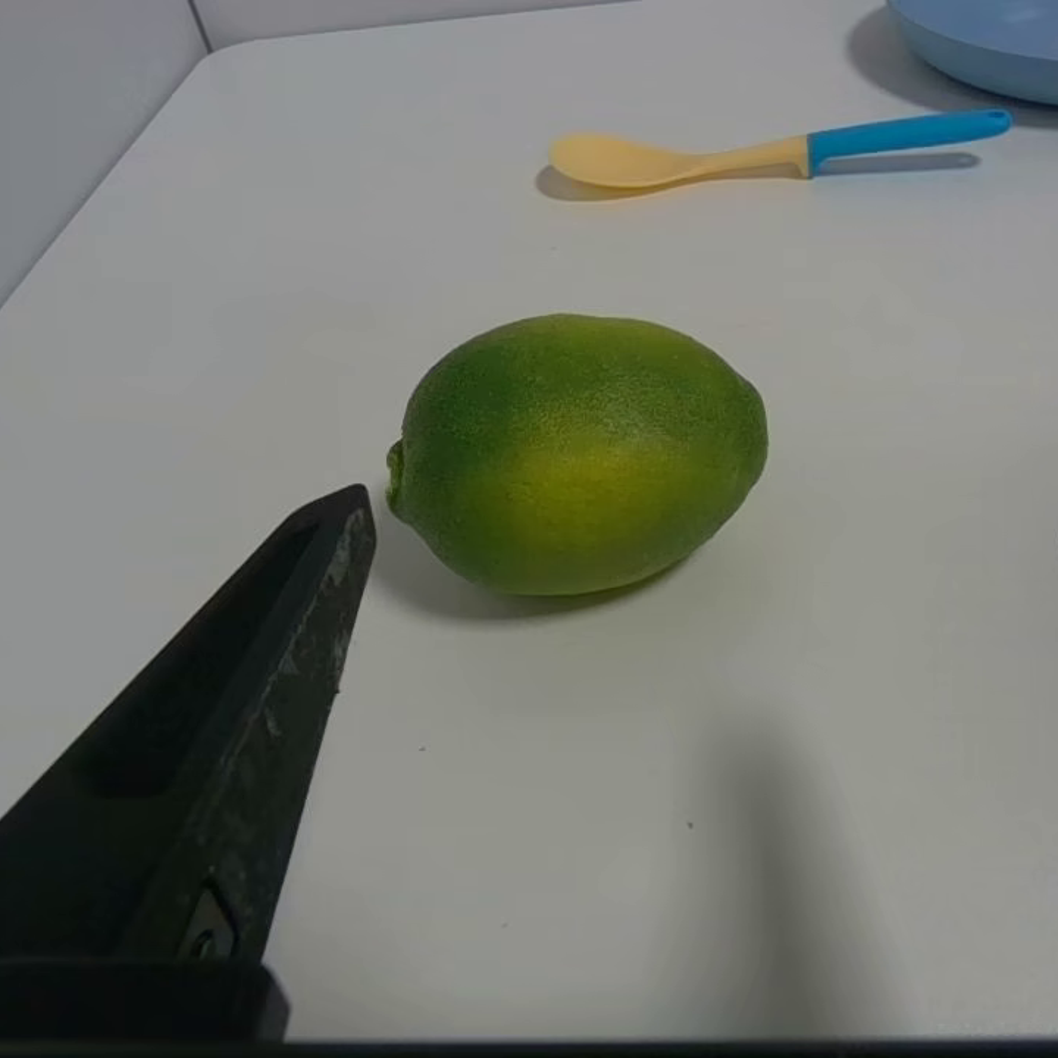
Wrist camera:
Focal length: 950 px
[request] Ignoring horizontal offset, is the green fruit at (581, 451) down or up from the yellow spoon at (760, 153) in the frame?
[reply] Down
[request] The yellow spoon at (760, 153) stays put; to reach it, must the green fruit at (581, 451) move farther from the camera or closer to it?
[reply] Farther
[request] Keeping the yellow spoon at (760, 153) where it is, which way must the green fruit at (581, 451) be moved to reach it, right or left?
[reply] Right
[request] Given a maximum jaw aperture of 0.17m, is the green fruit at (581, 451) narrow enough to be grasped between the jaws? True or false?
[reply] True
